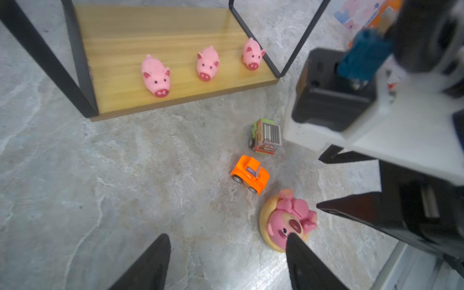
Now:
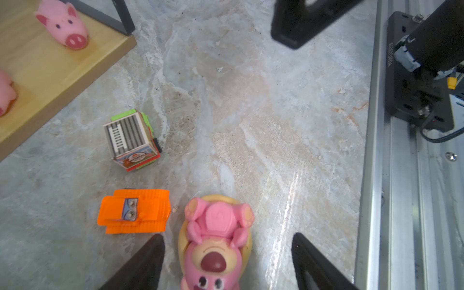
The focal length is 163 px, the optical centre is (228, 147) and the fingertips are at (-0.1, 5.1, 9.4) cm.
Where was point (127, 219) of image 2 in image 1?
[254, 174]
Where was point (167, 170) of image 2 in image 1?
[267, 164]
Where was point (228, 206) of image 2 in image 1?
[307, 206]
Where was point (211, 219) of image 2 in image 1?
[297, 205]
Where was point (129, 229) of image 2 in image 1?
[247, 180]
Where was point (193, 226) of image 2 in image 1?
[287, 202]
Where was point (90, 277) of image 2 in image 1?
[211, 189]
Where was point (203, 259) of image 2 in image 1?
[290, 220]
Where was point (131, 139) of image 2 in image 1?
[273, 137]
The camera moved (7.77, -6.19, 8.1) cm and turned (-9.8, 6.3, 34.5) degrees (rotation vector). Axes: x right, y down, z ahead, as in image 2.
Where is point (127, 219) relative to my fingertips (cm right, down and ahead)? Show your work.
Same point in image 1: (254, 174)
Lens distortion: small
Without the rotation = (254, 174) rotated by (9.8, -6.3, -34.5) degrees = (239, 133)
Shift in x = 239 - 127 = 112 px
Pixels from centre = 239 - 228 = 11 px
Depth = (focal length * move right - pixels from centre * move ahead) / shift = (163 * 7.77 - 11 * 8.1) / 112 = (1266.51 - 89.1) / 112 = 1177.41 / 112 = 10.5 cm
Right of the camera ≈ -6.5 cm
Down from the camera ≈ 4.3 cm
From the fingertips = (right, down, depth) - fingertips = (-6.5, 4.3, 10.5) - (-0.1, 5.1, 9.4) = (-6.4, -0.8, 1.1) cm
Between the fingers? no
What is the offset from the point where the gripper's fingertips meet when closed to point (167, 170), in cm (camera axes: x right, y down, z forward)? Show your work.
Same point in image 1: (267, 164)
Lens distortion: small
Without the rotation = (267, 164) rotated by (9.8, -6.3, -34.5) degrees = (244, 118)
Shift in x = 244 - 167 = 77 px
Pixels from centre = 244 - 228 = 16 px
Depth = (focal length * move right - pixels from centre * move ahead) / shift = (163 * 7.77 - 16 * 8.1) / 77 = (1266.51 - 129.6) / 77 = 1136.91 / 77 = 14.8 cm
Right of the camera ≈ -5.6 cm
Down from the camera ≈ 1.9 cm
From the fingertips = (right, down, depth) - fingertips = (-5.6, 1.9, 14.8) - (-0.1, 5.1, 9.4) = (-5.5, -3.2, 5.4) cm
Between the fingers? no
